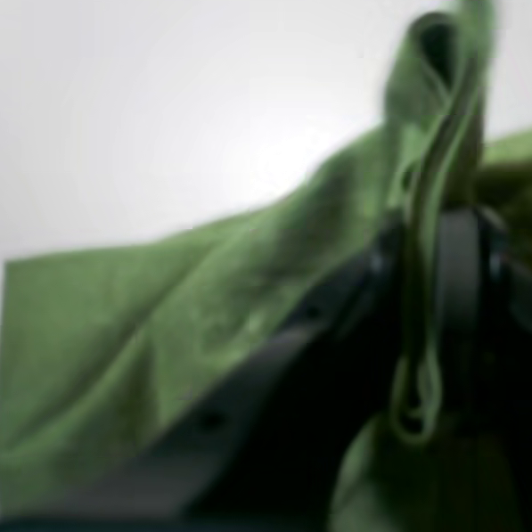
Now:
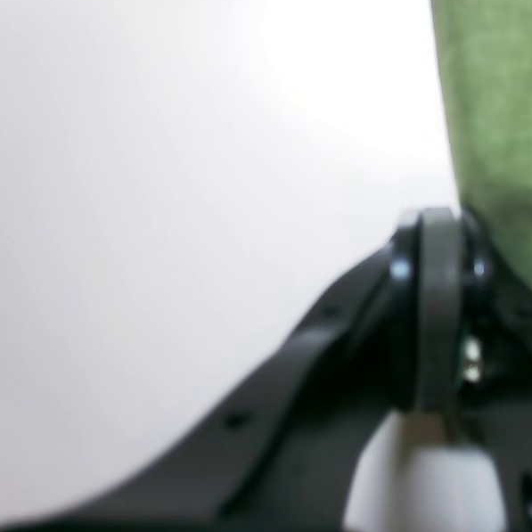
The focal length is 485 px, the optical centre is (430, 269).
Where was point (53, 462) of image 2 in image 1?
out of view
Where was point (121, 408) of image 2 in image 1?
out of view
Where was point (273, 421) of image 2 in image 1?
on the gripper
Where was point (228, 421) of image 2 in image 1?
on the gripper
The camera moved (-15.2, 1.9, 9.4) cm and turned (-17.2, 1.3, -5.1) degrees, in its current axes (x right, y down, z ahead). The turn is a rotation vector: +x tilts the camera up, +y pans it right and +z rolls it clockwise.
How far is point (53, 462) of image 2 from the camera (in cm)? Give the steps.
Match in image 1: out of view, so can't triangulate
Depth by eye ≈ 12.6 cm
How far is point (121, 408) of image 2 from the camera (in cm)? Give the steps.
Match in image 1: out of view, so can't triangulate
Depth by eye ≈ 12.3 cm
